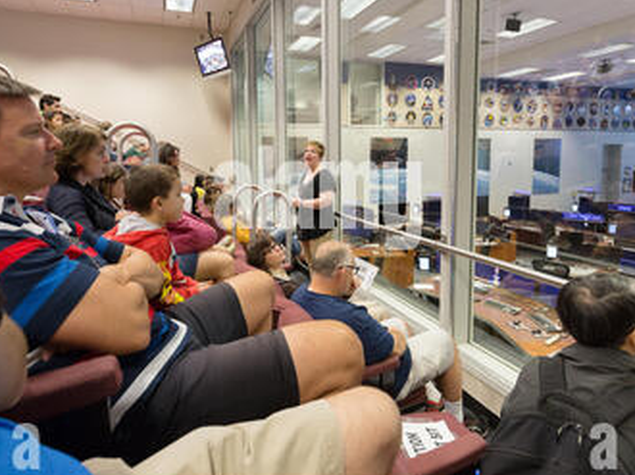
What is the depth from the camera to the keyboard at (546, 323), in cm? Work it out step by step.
Opposite edges: (529, 315), (561, 332)
True span across the view ≈ 24.3 cm
Span in the image = √((561 - 529)² + (332 - 315)²) = 36 px
Focal length ≈ 410 px
Distance = focal length × true span / span in the image = 410 × 24.3 / 36 = 276.8 cm
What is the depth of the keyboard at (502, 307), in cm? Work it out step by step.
Opposite edges: (483, 300), (520, 313)
True span across the view ≈ 28.3 cm
Span in the image = √((520 - 483)² + (313 - 300)²) = 39 px
Distance = focal length × true span / span in the image = 410 × 28.3 / 39 = 297.5 cm
